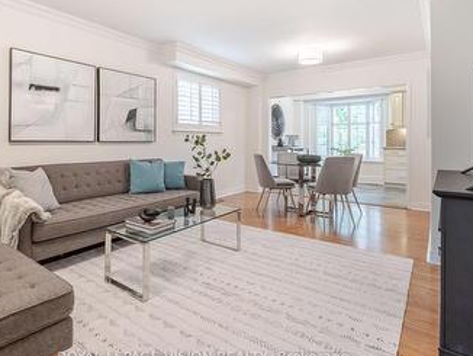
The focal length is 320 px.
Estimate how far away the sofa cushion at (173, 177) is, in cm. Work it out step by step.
Opposite edges: (174, 160), (174, 189)
Actual span ≈ 39.2 cm
Span in pixels = 189 - 160 = 29 px
Depth = focal length × actual span / span in pixels = 320 × 39.2 / 29 = 432.6 cm
